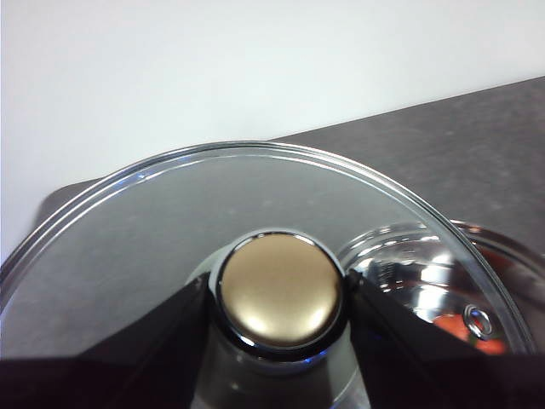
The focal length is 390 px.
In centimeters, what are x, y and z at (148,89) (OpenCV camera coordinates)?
(-24.6, -22.0, 73.4)

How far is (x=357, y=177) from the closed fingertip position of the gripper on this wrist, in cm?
10.1

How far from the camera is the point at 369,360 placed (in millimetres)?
112

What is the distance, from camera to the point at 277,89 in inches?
31.39

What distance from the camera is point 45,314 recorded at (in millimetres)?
499

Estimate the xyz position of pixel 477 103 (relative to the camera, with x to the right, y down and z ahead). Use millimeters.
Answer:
(452, -232, 886)

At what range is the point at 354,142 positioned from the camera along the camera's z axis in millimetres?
826

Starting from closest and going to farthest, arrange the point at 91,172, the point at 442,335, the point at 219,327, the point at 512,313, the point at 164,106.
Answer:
the point at 442,335 < the point at 219,327 < the point at 512,313 < the point at 164,106 < the point at 91,172

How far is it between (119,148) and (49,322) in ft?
1.322

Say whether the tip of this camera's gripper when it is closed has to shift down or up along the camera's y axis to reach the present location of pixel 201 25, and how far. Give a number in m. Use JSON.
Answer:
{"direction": "up", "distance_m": 0.344}

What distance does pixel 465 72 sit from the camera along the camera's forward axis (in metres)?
0.883

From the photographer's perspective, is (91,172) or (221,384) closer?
(221,384)

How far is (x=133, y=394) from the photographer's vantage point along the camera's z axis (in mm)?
79

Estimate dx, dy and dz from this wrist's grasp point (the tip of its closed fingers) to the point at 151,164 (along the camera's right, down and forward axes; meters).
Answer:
(-0.066, -0.048, 0.069)

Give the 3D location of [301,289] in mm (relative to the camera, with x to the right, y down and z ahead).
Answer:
(7, 26, 119)

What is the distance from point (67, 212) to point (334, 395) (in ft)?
0.486

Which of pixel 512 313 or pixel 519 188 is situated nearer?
pixel 512 313

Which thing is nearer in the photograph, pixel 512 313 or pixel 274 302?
pixel 274 302

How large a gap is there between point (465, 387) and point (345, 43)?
0.792 meters

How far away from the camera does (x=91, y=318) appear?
0.480m

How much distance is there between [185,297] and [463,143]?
2.564 feet

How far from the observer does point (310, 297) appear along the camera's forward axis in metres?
0.117

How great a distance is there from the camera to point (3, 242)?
854mm

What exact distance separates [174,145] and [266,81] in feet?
0.776

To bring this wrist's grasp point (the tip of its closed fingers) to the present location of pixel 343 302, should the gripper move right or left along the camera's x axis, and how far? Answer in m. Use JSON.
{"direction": "right", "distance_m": 0.020}

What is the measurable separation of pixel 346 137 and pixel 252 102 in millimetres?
216

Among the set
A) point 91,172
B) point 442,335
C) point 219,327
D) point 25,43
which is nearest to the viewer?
point 442,335
